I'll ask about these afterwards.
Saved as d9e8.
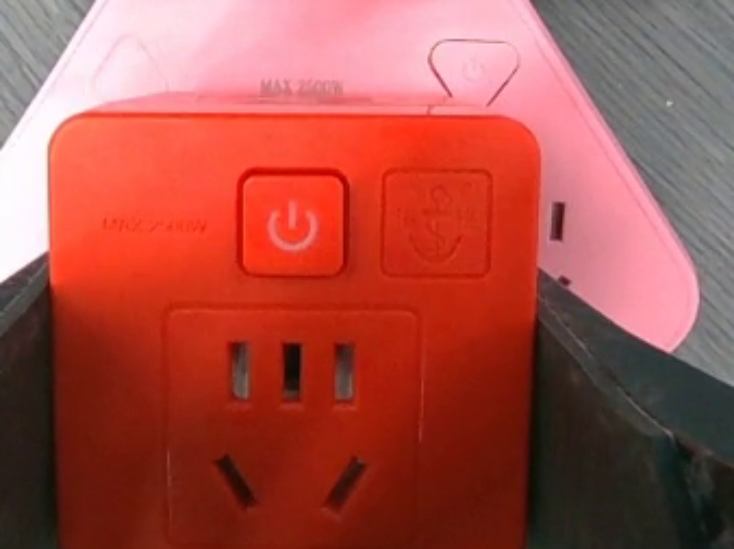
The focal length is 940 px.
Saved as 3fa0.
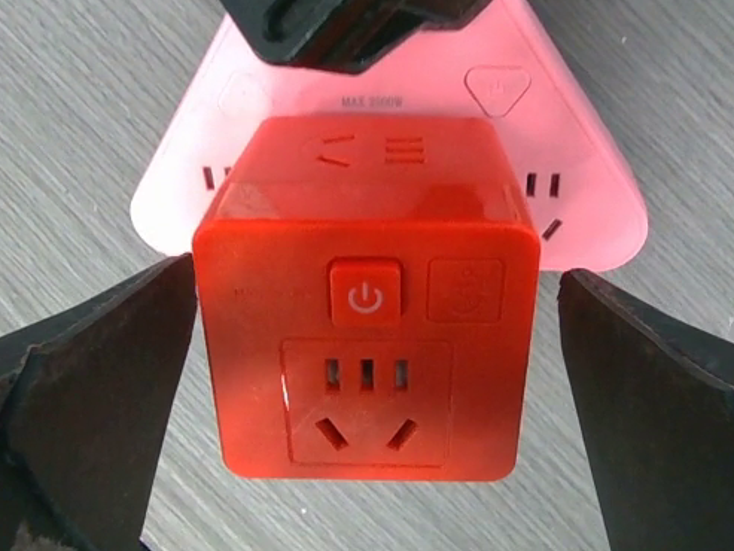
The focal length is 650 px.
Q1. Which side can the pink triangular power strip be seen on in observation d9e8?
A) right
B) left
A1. B

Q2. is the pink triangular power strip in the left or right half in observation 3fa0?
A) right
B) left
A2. A

